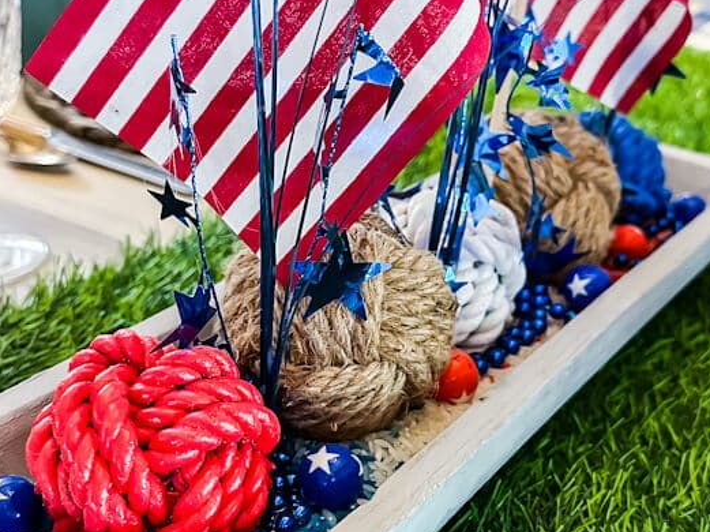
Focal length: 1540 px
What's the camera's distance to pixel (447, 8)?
52.5cm
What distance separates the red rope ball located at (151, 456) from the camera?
48.1cm
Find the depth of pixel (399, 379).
55.3cm
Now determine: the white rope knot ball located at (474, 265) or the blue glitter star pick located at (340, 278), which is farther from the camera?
The white rope knot ball
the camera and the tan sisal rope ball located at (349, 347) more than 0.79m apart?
Nope
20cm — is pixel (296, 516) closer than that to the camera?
Nope
